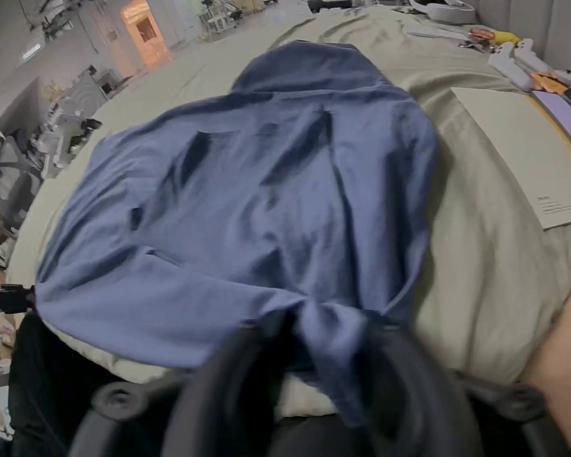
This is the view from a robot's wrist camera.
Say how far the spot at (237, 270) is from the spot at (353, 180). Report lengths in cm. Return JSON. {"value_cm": 10.2}
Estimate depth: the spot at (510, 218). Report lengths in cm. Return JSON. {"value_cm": 11.2}
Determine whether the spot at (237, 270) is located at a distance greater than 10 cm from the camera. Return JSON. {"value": true}
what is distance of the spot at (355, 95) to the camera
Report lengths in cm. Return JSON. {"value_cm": 20.8}
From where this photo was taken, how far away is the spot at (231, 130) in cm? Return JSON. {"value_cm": 25.8}
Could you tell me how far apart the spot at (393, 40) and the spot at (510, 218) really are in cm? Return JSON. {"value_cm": 41.5}
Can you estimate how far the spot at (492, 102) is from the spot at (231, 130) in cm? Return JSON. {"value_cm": 32.7}
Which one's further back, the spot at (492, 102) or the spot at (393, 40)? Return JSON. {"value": "spot at (393, 40)"}
